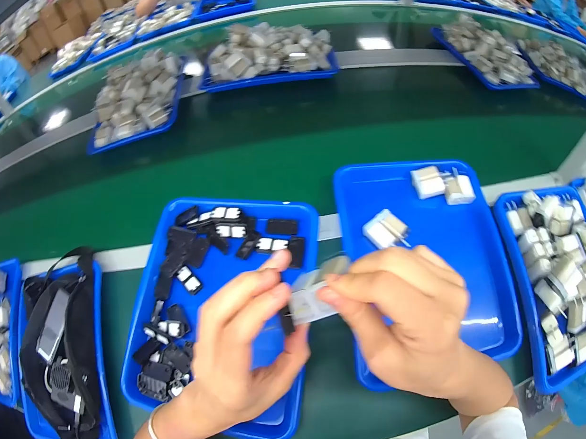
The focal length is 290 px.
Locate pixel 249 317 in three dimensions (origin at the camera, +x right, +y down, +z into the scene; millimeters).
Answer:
(-22, 50, 142)

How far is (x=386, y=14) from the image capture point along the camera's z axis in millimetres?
1239

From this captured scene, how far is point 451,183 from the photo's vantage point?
0.42 meters

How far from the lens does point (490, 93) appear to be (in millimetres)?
631

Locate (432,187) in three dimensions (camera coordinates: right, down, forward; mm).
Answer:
(220, -49, 419)

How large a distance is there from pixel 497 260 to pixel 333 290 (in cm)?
34.0

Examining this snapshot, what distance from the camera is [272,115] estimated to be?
672mm

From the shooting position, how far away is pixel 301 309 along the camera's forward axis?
0.20 m

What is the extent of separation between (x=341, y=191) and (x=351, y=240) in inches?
3.05

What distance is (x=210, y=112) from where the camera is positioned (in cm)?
65.2

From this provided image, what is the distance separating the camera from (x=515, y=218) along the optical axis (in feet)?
1.20

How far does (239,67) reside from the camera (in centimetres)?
56.0

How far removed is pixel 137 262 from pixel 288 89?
21.04 inches

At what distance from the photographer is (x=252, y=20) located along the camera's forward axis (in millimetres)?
961

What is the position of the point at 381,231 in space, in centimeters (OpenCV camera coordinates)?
(12.5, 1.8, 39.8)
